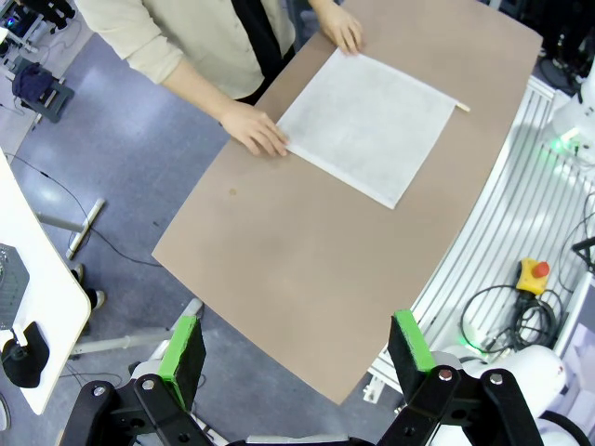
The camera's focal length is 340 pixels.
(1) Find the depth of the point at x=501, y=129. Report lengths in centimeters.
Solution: Depth: 70.9 centimeters.
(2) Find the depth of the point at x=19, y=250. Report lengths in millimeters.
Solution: About 977 millimeters from the camera.
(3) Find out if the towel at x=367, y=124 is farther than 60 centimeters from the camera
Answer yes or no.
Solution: Yes
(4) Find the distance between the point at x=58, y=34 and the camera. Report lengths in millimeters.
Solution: Approximately 2752 millimeters.
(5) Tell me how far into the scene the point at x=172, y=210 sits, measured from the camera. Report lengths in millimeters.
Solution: Roughly 1878 millimeters.
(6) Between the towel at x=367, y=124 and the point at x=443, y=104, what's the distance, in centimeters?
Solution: About 20.6 centimeters apart.
